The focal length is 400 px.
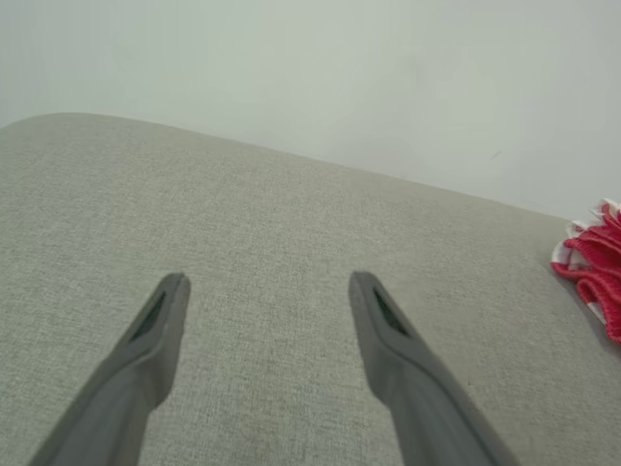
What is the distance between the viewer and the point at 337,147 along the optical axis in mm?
614

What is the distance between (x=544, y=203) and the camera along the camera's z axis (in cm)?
66.1

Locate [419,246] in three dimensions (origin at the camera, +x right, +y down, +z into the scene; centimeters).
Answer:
(7.7, 0.9, 30.4)

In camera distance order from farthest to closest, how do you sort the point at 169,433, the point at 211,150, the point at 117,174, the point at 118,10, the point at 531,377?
the point at 118,10 → the point at 211,150 → the point at 117,174 → the point at 531,377 → the point at 169,433

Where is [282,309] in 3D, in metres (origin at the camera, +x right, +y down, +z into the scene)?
(-0.017, 0.042, 0.222)

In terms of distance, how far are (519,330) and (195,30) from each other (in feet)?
1.701

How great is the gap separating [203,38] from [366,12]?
0.221 meters

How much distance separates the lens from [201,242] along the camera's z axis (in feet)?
0.825

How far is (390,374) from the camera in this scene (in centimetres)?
8.0

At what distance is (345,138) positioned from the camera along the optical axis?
0.606 meters

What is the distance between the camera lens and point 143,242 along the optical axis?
240 mm

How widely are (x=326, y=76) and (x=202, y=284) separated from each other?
0.425 meters

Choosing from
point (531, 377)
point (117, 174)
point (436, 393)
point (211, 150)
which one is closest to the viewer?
point (436, 393)

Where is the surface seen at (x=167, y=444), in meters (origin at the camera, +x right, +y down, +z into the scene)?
(-0.058, 0.085, 0.156)

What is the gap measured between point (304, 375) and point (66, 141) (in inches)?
11.94

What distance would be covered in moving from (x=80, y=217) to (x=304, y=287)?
0.504 ft

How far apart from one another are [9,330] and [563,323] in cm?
31.7

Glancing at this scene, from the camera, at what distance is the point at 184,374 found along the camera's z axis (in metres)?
0.179

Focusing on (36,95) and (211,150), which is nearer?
(211,150)

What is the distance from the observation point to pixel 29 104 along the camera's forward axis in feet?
1.954

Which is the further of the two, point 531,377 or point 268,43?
point 268,43

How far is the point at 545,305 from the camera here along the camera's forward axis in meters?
0.281

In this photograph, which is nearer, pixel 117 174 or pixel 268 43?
pixel 117 174
